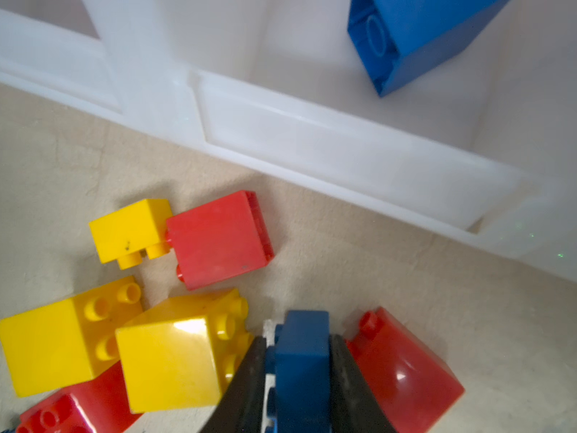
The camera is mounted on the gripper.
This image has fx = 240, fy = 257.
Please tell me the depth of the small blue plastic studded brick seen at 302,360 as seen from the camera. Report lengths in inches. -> 3.2
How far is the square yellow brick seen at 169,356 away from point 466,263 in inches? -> 5.0
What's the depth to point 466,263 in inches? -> 4.1
